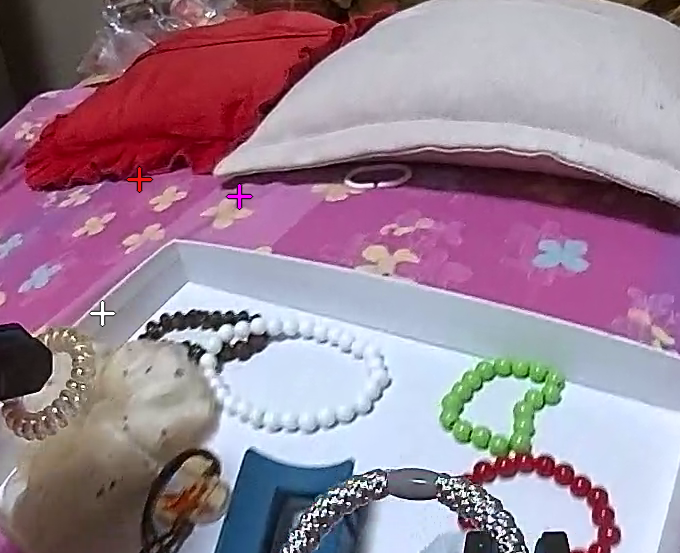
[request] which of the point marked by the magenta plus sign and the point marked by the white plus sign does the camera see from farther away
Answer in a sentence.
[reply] Between the point marked by the white plus sign and the point marked by the magenta plus sign, the one that lies farther from the camera is the point marked by the magenta plus sign.
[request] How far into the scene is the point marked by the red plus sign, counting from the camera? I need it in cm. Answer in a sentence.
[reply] Measured from the camera, the point marked by the red plus sign is 59.3cm away.
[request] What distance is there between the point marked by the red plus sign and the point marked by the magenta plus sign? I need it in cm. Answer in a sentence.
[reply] In the real scene, the point marked by the red plus sign and the point marked by the magenta plus sign are separated by 15.4cm, point to point.
